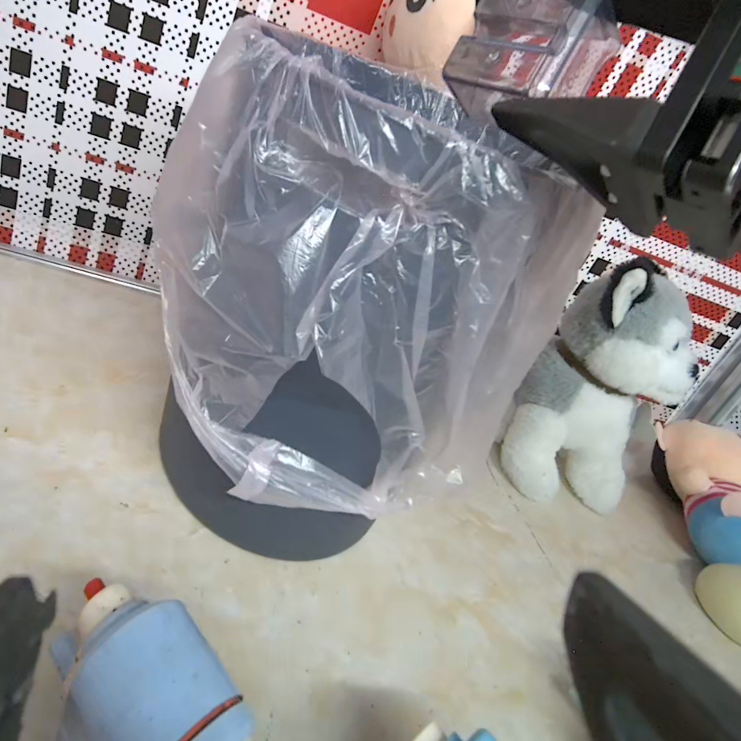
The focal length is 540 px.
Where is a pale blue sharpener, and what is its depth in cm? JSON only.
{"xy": [143, 689], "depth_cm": 20.9}
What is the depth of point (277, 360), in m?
0.258
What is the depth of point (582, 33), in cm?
23.6
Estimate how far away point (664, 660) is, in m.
0.073
